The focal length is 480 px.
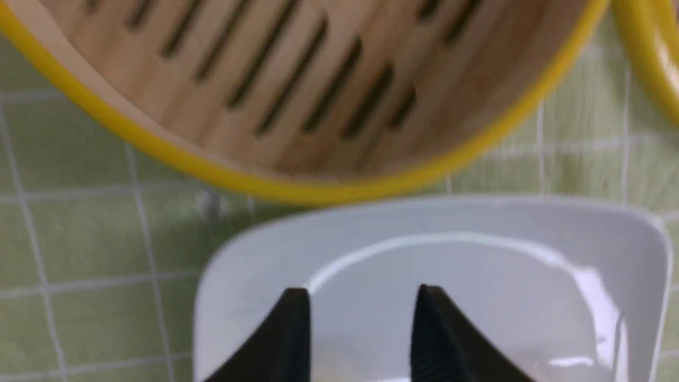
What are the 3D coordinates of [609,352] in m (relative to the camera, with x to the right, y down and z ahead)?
(0.147, 0.086, 0.265)

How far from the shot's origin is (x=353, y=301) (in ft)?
0.78

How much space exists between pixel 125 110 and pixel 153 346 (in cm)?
13.0

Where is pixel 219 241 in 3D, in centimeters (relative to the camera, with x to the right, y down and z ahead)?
(-5.9, 2.1, 23.0)

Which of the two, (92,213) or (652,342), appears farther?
(652,342)

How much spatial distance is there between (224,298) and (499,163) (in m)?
0.15

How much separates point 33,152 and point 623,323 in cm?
30.2

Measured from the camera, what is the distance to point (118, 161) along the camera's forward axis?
0.706ft

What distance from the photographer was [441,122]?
0.20 metres

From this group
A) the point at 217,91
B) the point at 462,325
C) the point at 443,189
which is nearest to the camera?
the point at 462,325

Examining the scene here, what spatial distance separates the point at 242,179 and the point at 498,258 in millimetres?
147

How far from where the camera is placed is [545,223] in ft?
0.80

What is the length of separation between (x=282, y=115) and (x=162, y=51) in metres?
0.05

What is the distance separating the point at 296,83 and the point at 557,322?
0.19 meters

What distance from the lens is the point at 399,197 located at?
0.739 ft

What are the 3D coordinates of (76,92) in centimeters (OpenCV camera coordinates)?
(-8.0, -3.2, 14.5)

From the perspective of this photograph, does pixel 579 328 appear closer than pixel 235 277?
No

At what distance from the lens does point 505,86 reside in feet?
0.60

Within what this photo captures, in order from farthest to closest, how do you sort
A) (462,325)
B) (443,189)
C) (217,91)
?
(443,189) > (217,91) > (462,325)

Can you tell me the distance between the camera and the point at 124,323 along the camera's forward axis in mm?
230

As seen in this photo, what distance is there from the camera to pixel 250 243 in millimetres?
207

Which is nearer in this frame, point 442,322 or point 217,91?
point 442,322

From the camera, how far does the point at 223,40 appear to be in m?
0.19
